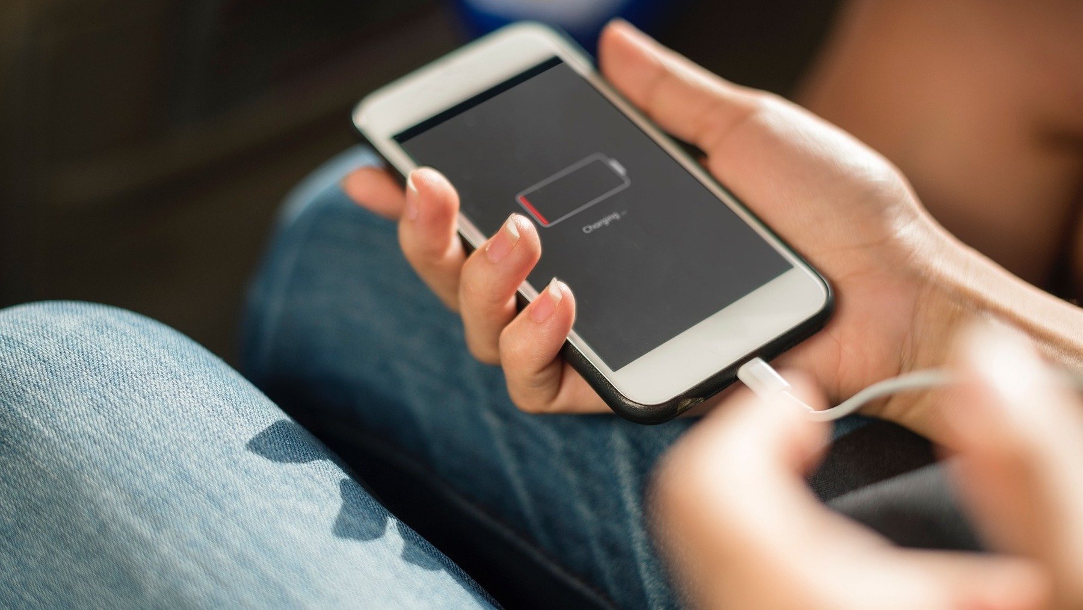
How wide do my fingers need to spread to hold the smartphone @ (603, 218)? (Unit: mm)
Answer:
58
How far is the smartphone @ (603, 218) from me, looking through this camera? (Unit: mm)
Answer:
307
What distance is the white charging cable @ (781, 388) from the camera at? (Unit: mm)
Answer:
275
